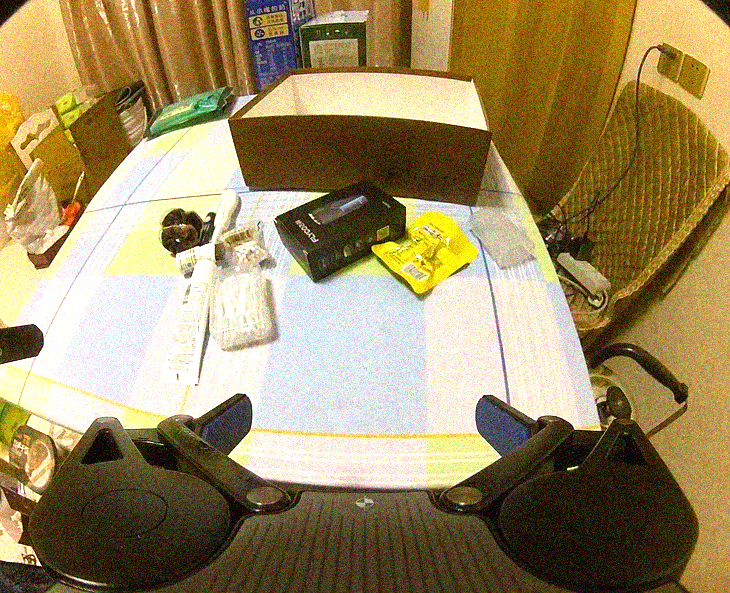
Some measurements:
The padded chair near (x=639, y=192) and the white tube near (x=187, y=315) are 903 millimetres apart.
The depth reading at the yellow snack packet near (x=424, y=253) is 364 millimetres.
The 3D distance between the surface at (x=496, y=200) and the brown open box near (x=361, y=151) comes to 204 millimetres.
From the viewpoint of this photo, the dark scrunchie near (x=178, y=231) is 363 millimetres away.
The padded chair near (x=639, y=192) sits 563 millimetres from the camera.
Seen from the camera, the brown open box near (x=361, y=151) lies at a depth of 398 millimetres.
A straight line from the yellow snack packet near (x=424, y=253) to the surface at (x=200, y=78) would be 1748 millimetres long.
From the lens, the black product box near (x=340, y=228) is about 349 millimetres away.
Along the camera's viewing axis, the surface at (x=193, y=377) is 298 millimetres out.
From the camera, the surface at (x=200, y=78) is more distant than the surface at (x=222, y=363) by 993 millimetres.
